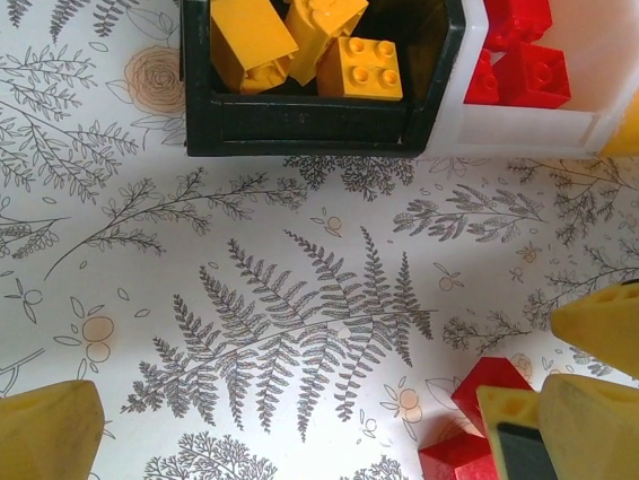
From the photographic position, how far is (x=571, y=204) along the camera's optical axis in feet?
0.97

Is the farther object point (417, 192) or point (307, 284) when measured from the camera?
point (417, 192)

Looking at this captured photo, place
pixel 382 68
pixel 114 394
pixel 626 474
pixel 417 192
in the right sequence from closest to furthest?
pixel 626 474 → pixel 114 394 → pixel 382 68 → pixel 417 192

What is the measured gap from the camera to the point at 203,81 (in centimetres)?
17.5

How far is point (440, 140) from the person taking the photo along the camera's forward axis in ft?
0.74

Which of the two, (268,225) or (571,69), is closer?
(268,225)

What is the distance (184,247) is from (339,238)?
80 mm

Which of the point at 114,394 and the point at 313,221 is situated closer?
the point at 114,394

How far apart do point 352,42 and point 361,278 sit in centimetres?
11.9

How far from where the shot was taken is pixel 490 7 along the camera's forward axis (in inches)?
11.14

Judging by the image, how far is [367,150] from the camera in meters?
0.22

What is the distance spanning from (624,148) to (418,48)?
156mm

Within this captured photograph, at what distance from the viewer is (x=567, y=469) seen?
0.09 m

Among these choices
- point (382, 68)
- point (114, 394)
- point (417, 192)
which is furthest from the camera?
point (417, 192)

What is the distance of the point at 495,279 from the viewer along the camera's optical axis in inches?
10.34

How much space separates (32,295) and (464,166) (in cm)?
24.2

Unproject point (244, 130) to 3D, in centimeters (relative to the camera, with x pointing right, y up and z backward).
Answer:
(-3.4, 4.9, -19.6)

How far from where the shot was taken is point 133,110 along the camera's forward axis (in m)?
0.22

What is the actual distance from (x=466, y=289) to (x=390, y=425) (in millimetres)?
88

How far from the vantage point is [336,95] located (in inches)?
8.63

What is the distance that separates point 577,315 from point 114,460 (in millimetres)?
224

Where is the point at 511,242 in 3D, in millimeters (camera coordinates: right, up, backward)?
(119, -1, -272)

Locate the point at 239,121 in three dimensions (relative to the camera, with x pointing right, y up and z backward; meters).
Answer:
(-0.035, 0.052, -0.192)
